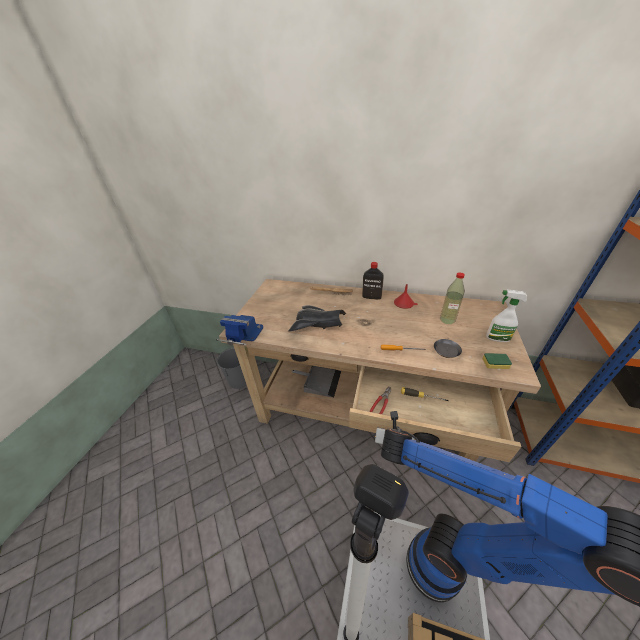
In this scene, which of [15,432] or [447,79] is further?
[15,432]

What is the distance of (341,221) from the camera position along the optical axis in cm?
157.8

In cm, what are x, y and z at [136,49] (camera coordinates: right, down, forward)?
(-87.8, -129.4, 133.6)

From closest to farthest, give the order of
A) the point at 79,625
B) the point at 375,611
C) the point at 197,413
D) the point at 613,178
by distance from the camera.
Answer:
1. the point at 375,611
2. the point at 613,178
3. the point at 79,625
4. the point at 197,413

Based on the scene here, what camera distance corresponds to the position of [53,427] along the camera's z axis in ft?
5.661

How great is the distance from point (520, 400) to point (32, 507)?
3198 millimetres

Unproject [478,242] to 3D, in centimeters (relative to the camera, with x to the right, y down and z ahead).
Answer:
(82.4, -40.3, 145.2)

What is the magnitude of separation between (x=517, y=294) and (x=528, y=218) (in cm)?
42.1

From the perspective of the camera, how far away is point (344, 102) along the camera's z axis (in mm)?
1247

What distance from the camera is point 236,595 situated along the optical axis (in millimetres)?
1339

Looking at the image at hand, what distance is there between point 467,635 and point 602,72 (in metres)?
2.016

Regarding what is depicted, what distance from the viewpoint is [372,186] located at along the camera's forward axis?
4.675 feet

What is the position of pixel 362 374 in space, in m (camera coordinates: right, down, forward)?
(0.211, 0.271, 1.387)

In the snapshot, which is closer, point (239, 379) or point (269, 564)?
point (269, 564)

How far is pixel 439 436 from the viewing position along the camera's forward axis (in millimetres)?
1093

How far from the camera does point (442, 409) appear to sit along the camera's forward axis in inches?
49.42

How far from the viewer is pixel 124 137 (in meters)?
1.618

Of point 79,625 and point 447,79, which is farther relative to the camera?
point 79,625

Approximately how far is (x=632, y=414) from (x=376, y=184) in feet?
5.655

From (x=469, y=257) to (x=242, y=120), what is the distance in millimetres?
1372

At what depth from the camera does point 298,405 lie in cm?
187.0

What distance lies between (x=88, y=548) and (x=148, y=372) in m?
1.184

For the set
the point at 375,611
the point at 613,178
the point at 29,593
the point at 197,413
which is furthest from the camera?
the point at 197,413
